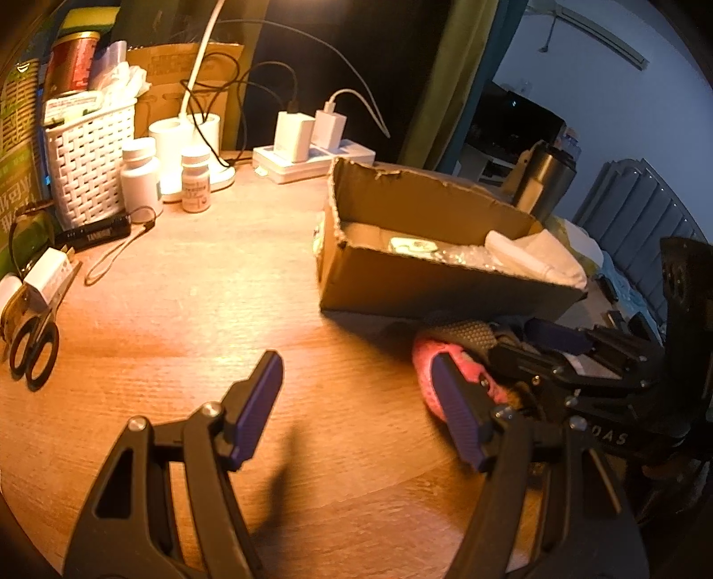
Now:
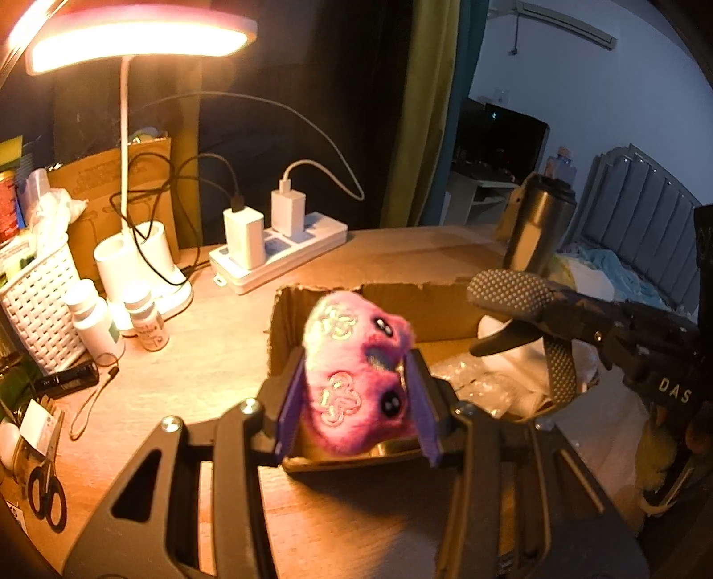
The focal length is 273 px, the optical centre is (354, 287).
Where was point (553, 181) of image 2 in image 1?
[558, 151]
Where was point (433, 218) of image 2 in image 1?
hidden
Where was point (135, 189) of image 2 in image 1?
[199, 83]
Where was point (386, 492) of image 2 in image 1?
[410, 342]
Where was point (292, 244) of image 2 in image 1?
[329, 154]
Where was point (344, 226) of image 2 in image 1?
[373, 152]
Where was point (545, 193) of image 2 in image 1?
[550, 156]
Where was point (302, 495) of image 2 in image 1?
[333, 332]
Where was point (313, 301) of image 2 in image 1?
[360, 176]
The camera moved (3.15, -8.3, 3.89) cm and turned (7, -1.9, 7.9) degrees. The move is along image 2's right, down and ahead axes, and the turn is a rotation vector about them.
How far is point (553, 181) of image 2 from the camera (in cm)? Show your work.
Match in image 1: (558, 151)
Lens distortion: too large to triangulate
Depth by eye: about 30.2 cm
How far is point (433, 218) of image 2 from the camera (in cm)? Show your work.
Match in image 1: hidden, so can't triangulate
Depth by eye: about 106.2 cm
